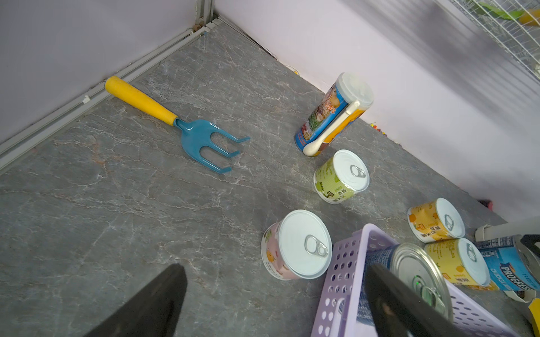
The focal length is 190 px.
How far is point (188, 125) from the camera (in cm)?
29.9
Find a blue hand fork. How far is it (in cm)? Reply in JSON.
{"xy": [197, 130], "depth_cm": 30.2}
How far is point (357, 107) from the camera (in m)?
0.27
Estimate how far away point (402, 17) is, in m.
0.40
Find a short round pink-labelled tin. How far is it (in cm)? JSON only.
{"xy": [297, 241], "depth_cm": 23.2}
